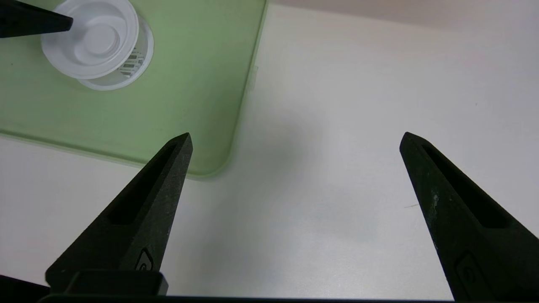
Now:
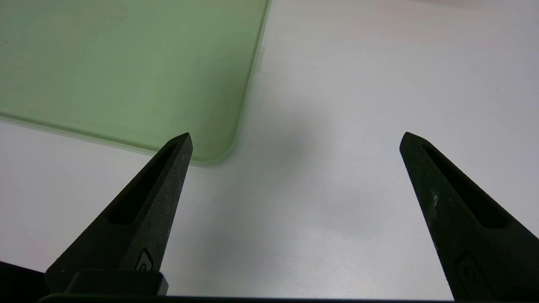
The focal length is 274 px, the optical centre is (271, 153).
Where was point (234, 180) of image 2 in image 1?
[231, 189]
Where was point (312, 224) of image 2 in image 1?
[307, 230]
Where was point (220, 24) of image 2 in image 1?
[215, 41]
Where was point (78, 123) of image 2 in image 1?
[79, 138]
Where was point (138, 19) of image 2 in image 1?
[136, 38]
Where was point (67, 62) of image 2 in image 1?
[68, 80]
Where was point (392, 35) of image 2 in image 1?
[377, 50]
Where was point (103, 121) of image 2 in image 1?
[104, 136]
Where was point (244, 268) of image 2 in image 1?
[242, 274]
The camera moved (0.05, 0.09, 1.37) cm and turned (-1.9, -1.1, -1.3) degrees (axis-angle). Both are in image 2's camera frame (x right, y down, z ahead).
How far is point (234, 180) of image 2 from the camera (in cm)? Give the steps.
Match in image 1: (231, 189)
Lens distortion: small
Without the rotation = (231, 189) rotated by (1.9, 1.1, 1.3) degrees = (236, 179)
Shift in x = 236 - 234 = 2 px, too small to triangulate
Depth ≈ 28.0 cm
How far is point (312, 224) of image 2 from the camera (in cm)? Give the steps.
Match in image 1: (307, 230)
Lens distortion: small
Without the rotation = (307, 230) rotated by (1.9, 1.1, 1.3) degrees = (310, 221)
Shift in y = 221 - 224 = -3 px, too small to triangulate
Depth ≈ 27.0 cm
